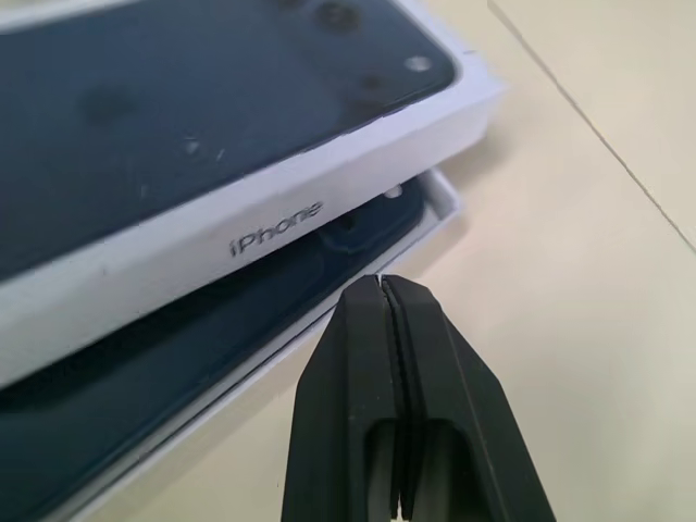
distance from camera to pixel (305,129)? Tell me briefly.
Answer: Depth: 113 mm.
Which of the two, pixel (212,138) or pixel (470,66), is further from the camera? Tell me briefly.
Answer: Probably pixel (470,66).
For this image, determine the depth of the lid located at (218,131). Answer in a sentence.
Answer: The lid located at (218,131) sits about 105 mm away.
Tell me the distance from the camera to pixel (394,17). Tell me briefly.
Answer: About 140 mm from the camera.
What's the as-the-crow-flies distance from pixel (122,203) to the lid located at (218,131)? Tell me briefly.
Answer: Around 29 mm.
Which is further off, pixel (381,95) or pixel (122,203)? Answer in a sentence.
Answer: Pixel (381,95) is farther.
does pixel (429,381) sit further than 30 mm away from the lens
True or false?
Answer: true
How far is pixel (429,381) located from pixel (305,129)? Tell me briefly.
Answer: Estimated: 76 mm.
